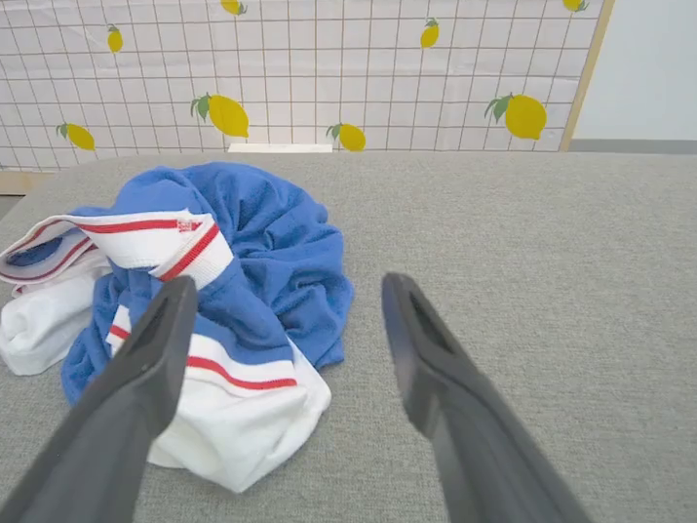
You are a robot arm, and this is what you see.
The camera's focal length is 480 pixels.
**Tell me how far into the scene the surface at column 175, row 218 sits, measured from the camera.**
roughly 8.2 inches

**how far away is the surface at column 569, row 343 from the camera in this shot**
roughly 10.9 inches

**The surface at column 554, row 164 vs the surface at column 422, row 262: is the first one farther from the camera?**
yes

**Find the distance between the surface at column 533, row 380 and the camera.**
roughly 10.1 inches

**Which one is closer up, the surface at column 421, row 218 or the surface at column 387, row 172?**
the surface at column 421, row 218

